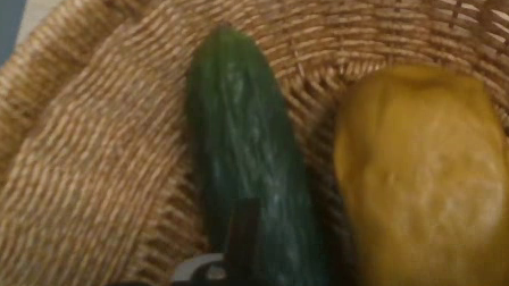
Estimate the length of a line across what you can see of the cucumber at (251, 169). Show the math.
Physical span ~ 3.8 cm
Edge pixels: (197, 184), (302, 156)
Span in the image = sqrt((302 - 197)**2 + (184 - 156)**2) = 109 px
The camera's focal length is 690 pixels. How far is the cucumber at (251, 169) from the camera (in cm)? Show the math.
Distance = focal length * physical span / span in the image = 690 * 3.8 / 109 = 24.1 cm
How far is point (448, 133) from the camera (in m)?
0.212
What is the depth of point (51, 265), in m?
0.252
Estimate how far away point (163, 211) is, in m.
0.269
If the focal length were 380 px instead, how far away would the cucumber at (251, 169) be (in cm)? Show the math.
Distance = focal length * physical span / span in the image = 380 * 3.8 / 109 = 13.2 cm
